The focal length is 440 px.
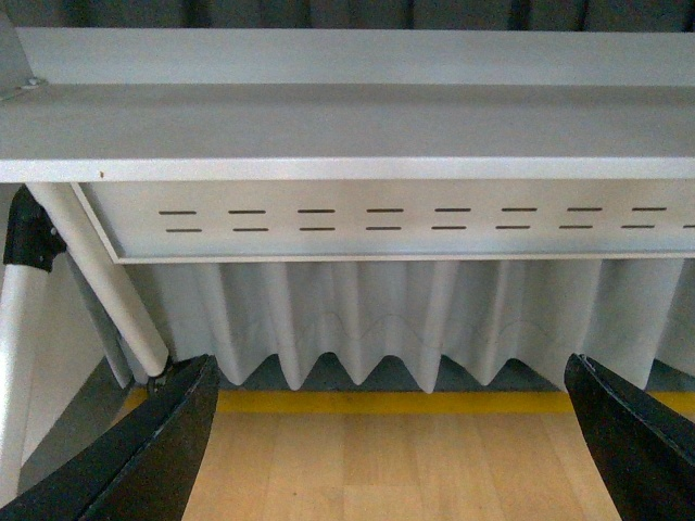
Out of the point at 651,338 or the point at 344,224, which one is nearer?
the point at 344,224

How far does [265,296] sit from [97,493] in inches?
27.08

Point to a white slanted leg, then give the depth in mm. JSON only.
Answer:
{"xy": [104, 283], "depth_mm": 562}

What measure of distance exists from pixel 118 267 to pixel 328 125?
1.149ft

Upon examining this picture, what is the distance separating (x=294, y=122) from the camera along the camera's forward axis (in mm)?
437

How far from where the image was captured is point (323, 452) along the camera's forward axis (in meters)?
0.714

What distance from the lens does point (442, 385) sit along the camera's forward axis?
82.3cm

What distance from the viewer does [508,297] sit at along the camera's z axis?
740mm

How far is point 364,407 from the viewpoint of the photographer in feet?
2.587

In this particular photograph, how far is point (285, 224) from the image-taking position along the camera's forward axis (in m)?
0.525

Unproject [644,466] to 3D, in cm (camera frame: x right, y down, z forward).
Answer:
(5.3, 3.5, 7.6)

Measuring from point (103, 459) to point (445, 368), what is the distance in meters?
0.819

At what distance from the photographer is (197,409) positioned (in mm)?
87

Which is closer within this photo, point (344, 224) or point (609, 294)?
point (344, 224)

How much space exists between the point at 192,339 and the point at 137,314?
0.505 ft

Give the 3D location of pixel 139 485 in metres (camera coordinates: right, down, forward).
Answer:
(-0.034, 0.035, 0.069)

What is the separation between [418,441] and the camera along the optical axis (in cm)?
73.0
